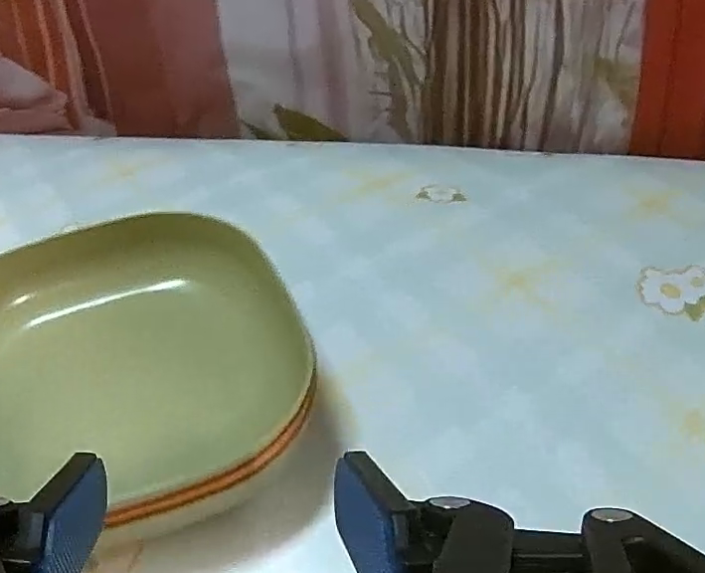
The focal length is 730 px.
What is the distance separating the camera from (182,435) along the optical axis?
28.4cm

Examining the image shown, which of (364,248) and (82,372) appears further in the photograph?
(364,248)

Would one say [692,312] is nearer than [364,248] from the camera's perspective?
Yes

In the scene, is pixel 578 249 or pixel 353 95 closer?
pixel 578 249

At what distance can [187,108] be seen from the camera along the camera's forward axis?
1.818ft

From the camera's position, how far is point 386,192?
41.9 cm

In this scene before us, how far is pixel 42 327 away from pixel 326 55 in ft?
0.929

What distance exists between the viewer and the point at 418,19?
46.5cm

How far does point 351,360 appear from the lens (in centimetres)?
31.9

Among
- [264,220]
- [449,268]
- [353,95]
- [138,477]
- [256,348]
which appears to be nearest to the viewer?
[138,477]

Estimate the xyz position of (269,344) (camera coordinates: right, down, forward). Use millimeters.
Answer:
(-33, 24, 302)

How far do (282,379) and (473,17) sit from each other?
11.30 inches

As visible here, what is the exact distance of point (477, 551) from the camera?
8.4cm

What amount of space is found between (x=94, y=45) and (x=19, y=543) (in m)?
0.518

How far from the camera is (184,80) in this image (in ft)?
1.766

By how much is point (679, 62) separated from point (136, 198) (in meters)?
0.353

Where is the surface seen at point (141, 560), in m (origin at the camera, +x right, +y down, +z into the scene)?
(-0.073, 0.099, 0.247)

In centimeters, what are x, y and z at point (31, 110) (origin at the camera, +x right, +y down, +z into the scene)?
(-26.9, -15.2, 58.1)

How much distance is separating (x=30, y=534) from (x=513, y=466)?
214mm

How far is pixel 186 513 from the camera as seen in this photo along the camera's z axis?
233 millimetres

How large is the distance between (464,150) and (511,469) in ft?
0.821

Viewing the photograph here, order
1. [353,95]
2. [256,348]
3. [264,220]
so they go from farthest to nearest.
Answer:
[353,95] > [264,220] > [256,348]

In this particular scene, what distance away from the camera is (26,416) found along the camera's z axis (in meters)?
0.291
